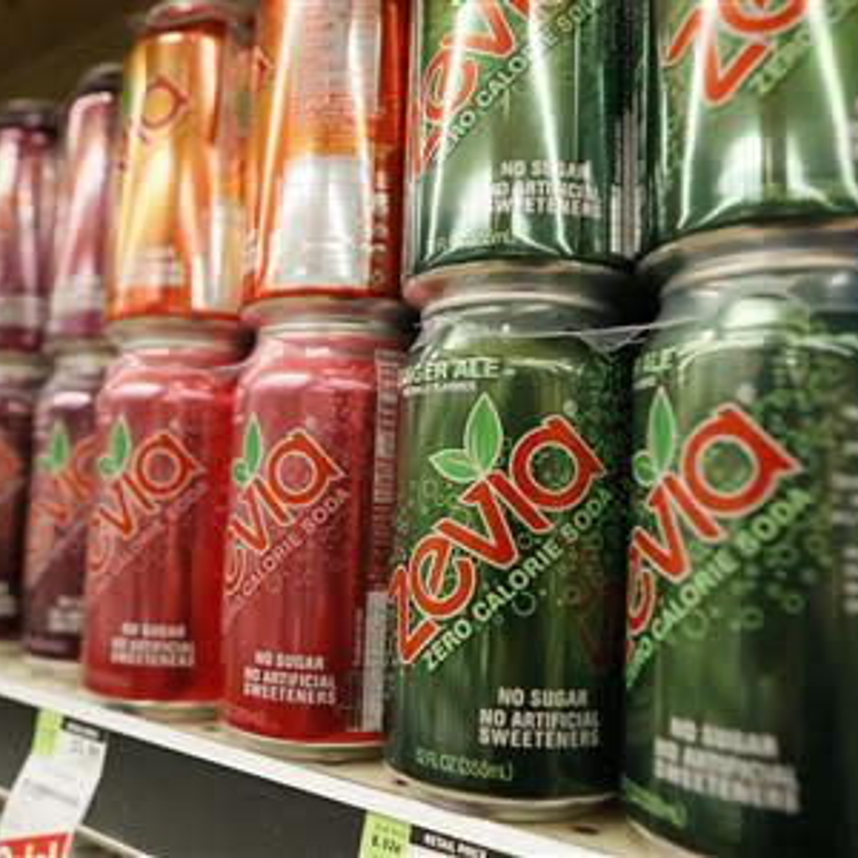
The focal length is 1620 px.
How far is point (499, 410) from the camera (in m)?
0.412
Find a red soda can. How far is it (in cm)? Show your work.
Position in the image: (310, 530)
Edge pixels: (298, 753), (327, 301)
Size in pixels = sqrt((327 - 298)**2 + (753 - 301)**2) = 453 px
Actual size ~ 13.0 cm
Distance from the camera = focal length * actual size / size in pixels = 1620 * 13.0 / 453 = 46.5 cm
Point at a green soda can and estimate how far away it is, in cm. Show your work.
Position in the image: (507, 550)
Edge pixels: (501, 813), (519, 275)
Size in pixels = sqrt((519 - 501)**2 + (813 - 275)**2) = 538 px
Actual size ~ 13.7 cm
Distance from the camera = focal length * actual size / size in pixels = 1620 * 13.7 / 538 = 41.3 cm
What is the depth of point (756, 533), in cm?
36.5
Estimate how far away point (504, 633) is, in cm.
40.7
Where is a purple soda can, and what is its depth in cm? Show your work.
Position in the image: (61, 507)
Edge pixels: (47, 664), (75, 350)
Size in pixels = sqrt((75 - 47)**2 + (664 - 350)**2) = 315 px
Actual size ~ 11.5 cm
Distance from the camera = focal length * actual size / size in pixels = 1620 * 11.5 / 315 = 59.1 cm
